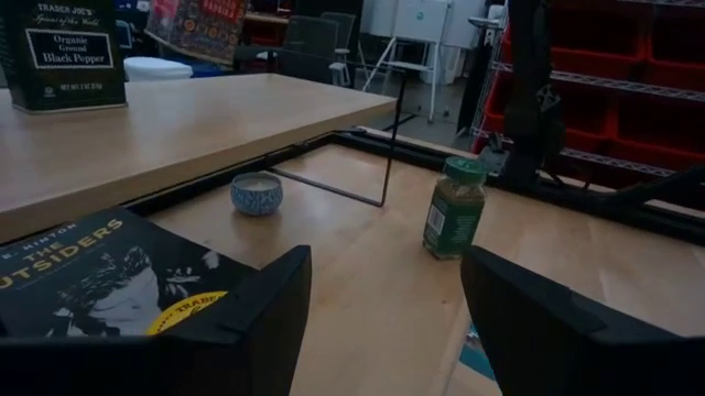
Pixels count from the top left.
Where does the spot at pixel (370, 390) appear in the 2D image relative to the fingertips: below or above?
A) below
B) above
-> A
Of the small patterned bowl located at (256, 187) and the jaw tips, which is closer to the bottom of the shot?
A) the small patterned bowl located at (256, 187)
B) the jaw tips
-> B
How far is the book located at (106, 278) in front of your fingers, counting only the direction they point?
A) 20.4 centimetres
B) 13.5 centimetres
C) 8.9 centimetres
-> B
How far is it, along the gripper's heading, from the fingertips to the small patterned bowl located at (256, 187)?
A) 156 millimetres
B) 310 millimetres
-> B
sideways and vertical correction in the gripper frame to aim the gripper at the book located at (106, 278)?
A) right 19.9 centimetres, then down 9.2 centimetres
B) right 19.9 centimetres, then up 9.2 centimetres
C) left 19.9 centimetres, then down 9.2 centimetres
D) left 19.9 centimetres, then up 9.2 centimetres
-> C
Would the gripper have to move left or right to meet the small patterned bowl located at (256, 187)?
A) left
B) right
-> A
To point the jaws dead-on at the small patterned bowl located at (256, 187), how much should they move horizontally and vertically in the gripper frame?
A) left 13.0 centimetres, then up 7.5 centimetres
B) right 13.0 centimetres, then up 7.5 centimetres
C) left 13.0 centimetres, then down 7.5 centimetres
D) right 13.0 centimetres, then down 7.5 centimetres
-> C
